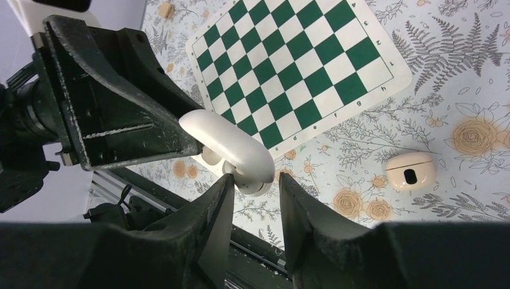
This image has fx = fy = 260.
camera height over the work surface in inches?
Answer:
15.4 inches.
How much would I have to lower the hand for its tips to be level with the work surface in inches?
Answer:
10.5 inches.
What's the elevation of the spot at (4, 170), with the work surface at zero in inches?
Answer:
12.6 inches.
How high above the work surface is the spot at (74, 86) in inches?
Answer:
12.5 inches.
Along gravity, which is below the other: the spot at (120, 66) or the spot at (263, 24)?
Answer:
The spot at (263, 24).
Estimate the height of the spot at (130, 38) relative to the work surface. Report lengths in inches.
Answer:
11.0 inches.
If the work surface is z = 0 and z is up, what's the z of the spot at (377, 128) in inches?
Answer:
0.0 inches.
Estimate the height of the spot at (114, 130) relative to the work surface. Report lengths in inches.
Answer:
11.8 inches.
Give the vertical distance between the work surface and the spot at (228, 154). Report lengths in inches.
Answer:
11.0 inches.
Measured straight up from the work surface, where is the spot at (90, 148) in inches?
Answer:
12.1 inches.
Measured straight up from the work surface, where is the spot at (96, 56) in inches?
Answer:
12.2 inches.
